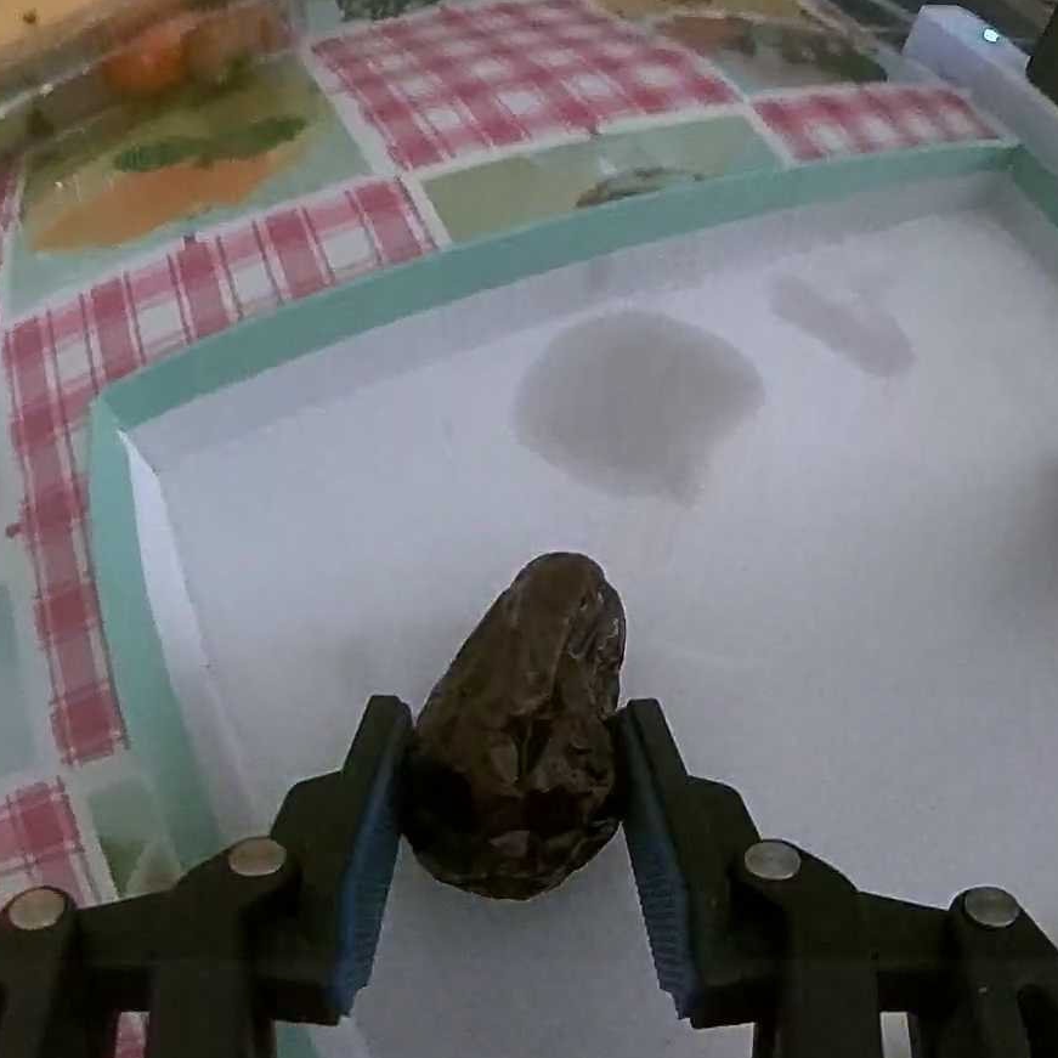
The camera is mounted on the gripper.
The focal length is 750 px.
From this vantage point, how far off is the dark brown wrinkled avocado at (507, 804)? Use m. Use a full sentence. The z-distance from the camera to the dark brown wrinkled avocado at (507, 804) is 0.091 metres.
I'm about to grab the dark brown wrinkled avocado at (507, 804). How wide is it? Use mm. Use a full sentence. The estimated width of the dark brown wrinkled avocado at (507, 804) is 27 millimetres.
